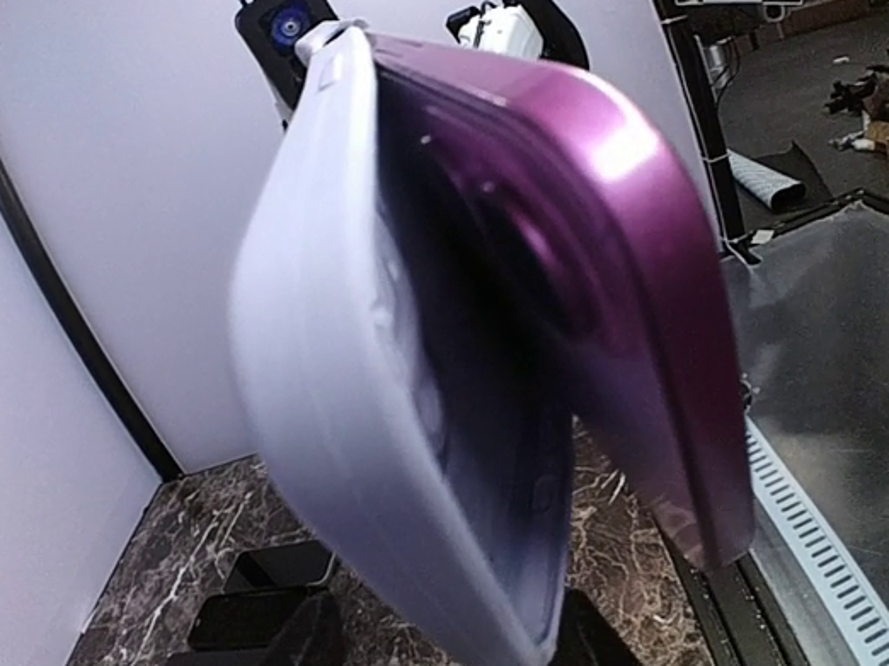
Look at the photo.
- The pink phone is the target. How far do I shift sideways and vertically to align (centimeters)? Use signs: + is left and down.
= -0.7, -7.9
